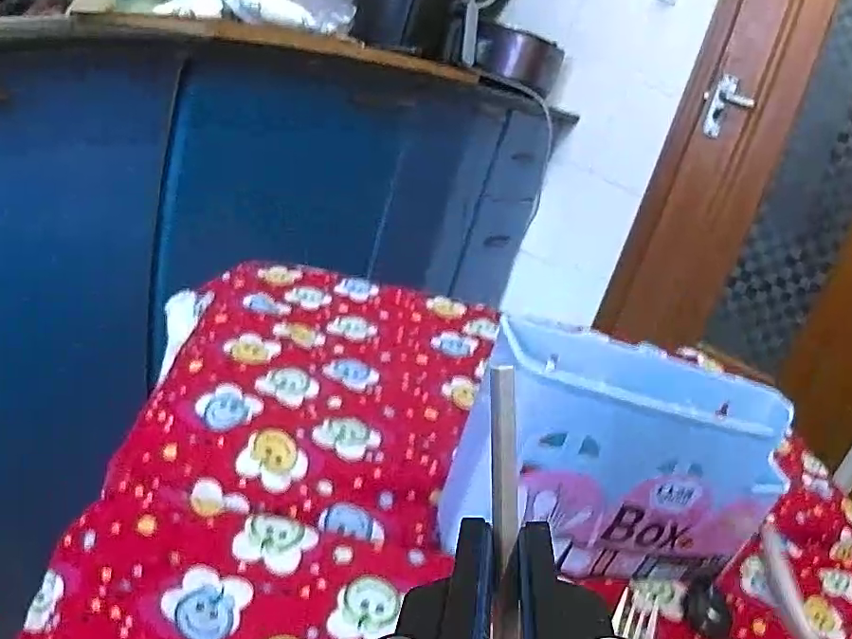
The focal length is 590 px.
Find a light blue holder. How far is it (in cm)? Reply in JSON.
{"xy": [623, 437], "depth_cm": 26.5}
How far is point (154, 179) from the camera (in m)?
0.51
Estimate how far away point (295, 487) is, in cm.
29.5
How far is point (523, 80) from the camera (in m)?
1.34
